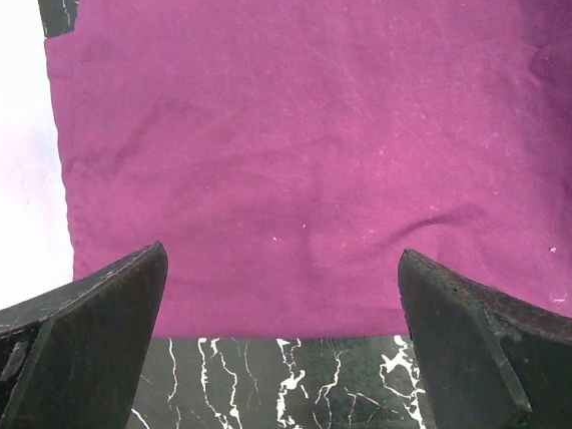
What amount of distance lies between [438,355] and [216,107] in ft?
0.799

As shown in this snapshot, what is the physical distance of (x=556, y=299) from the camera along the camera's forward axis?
254 mm

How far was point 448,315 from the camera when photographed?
103 mm

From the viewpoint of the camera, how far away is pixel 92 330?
9.5 centimetres

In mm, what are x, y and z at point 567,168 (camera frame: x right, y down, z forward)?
(173, -28, 239)

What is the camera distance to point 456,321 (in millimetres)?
98

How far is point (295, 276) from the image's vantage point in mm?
297

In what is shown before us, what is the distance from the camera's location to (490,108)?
0.259 metres

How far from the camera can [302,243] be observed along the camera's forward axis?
29.5 centimetres

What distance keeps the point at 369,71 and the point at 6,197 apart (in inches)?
12.12

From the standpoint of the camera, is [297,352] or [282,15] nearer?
[282,15]

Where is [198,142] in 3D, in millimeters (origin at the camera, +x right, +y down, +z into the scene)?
(-68, -56, 304)

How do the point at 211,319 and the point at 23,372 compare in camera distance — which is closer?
the point at 23,372

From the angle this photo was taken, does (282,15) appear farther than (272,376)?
No

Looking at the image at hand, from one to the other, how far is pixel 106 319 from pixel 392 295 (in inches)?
8.52

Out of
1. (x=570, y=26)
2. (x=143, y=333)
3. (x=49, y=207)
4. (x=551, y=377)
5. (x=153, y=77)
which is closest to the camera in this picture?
(x=551, y=377)

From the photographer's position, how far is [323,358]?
0.307 metres

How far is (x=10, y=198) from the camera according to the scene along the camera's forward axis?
323mm

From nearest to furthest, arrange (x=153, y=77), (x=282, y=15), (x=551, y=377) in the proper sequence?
(x=551, y=377) → (x=282, y=15) → (x=153, y=77)

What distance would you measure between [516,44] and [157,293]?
261 mm

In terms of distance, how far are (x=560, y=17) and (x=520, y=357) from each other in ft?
0.792

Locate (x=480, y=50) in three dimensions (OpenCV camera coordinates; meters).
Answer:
(0.129, -0.109, 0.257)

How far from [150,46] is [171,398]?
291mm
